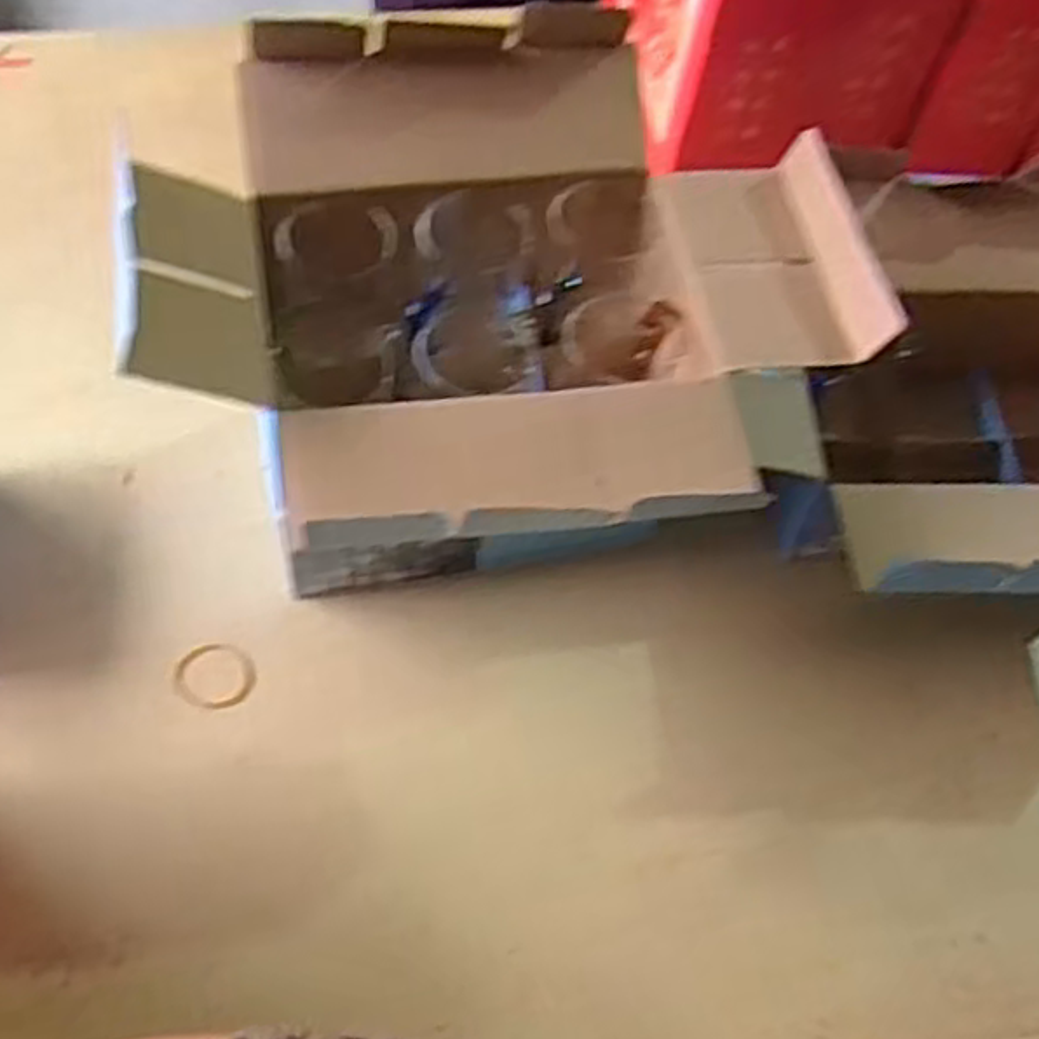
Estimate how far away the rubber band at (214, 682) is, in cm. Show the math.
Opposite edges: (171, 677), (257, 677)
Real size: about 6.6 cm
Size in the image = 257 - 171 = 86 px
Focal length: about 1120 px
Distance = focal length * real size / size in the image = 1120 * 6.6 / 86 = 86.0 cm
